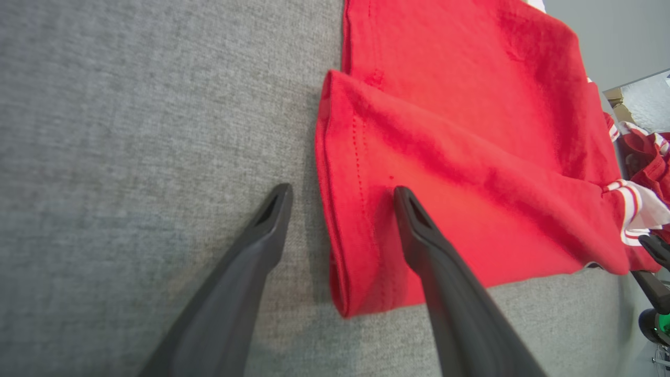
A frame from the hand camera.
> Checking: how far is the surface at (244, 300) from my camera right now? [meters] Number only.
0.065
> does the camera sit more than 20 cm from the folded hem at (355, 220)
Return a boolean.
false
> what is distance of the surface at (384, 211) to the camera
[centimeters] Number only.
10.7
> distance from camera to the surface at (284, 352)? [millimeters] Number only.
85
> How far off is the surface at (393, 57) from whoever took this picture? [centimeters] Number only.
12.8
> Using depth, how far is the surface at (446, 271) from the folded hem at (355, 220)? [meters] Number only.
0.038
